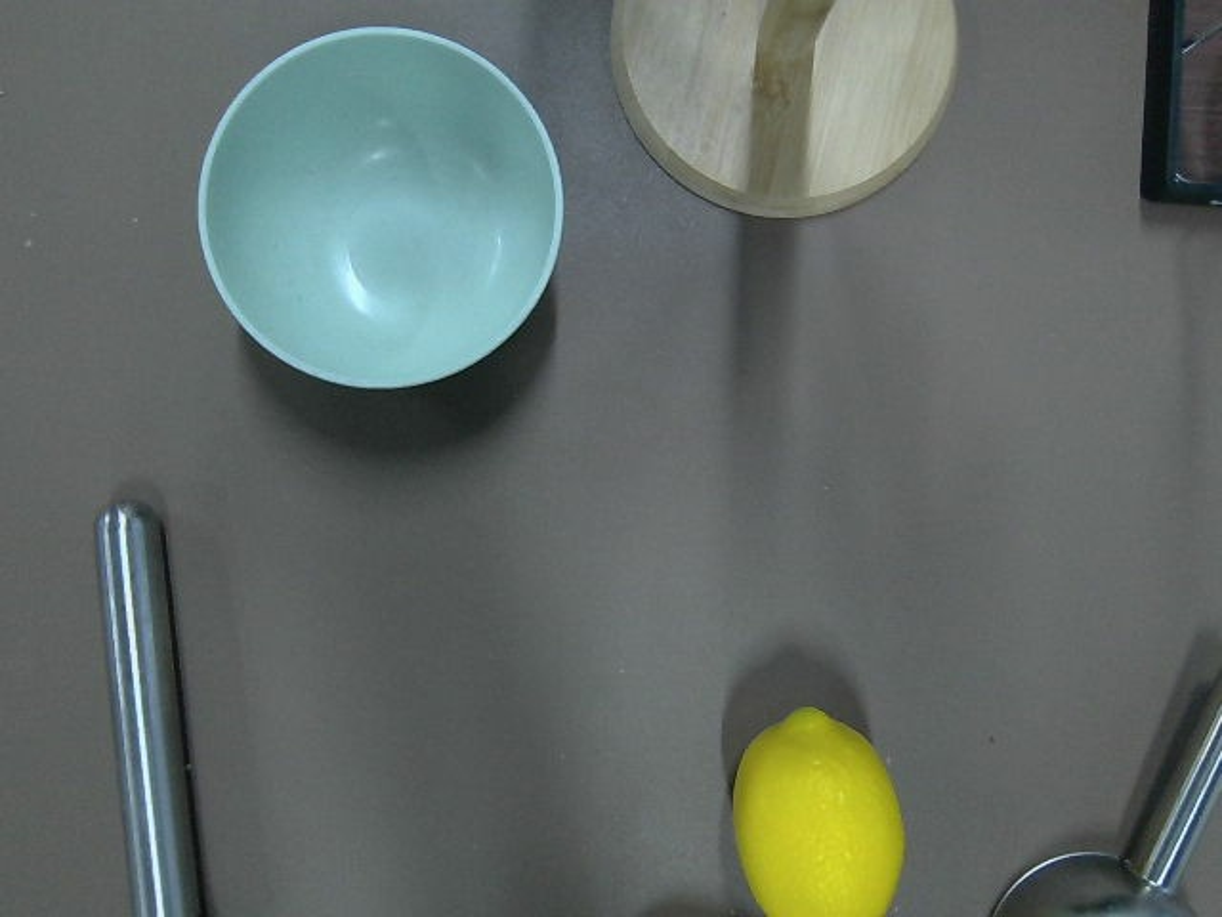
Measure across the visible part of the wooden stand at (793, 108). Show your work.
Actual span ≈ 13.6 cm
Endpoints: (625, 108), (944, 108)
Span in pixels = 944 - 625 = 319 px
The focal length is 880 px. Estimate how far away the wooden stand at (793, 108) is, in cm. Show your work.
Distance from the camera = focal length · actual span / span in pixels = 880 · 13.6 / 319 = 37.5 cm
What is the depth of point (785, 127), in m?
0.376
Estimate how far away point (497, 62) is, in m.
0.385
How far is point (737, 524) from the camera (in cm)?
38.2
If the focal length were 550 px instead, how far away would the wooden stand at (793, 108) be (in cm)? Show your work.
Distance from the camera = focal length · actual span / span in pixels = 550 · 13.6 / 319 = 23.4 cm
